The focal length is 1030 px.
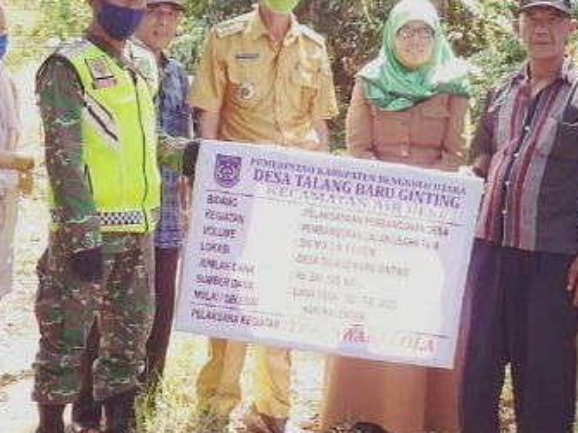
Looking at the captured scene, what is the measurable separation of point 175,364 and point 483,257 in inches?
76.8

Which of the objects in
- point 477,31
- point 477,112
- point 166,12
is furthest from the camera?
point 477,31

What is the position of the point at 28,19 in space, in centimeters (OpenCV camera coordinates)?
(-606, -457, 2385)

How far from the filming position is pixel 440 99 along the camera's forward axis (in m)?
4.82

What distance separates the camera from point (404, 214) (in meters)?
4.51

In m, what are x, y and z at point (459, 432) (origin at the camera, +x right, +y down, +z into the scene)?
(0.79, 1.00, 4.78)

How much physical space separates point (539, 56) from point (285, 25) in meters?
1.31

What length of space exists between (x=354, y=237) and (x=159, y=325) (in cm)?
123

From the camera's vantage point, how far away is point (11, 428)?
5279mm

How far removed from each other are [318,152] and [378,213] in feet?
1.37

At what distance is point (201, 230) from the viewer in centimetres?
444

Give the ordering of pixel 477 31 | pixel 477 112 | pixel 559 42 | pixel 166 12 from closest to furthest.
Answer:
pixel 559 42 → pixel 166 12 → pixel 477 112 → pixel 477 31

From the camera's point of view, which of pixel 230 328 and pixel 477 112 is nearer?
pixel 230 328

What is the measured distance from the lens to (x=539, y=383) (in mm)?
4414

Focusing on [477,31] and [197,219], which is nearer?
[197,219]

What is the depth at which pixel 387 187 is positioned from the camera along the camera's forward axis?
4502mm

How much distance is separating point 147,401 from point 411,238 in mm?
1564

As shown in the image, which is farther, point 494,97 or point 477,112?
point 477,112

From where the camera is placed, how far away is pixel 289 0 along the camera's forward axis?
4.95 metres

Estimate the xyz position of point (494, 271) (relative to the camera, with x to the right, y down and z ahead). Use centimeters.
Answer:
(90, 24, 454)

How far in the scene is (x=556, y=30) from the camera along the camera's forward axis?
4327 millimetres

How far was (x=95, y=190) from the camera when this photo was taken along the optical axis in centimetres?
418

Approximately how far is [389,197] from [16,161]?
5.27 feet
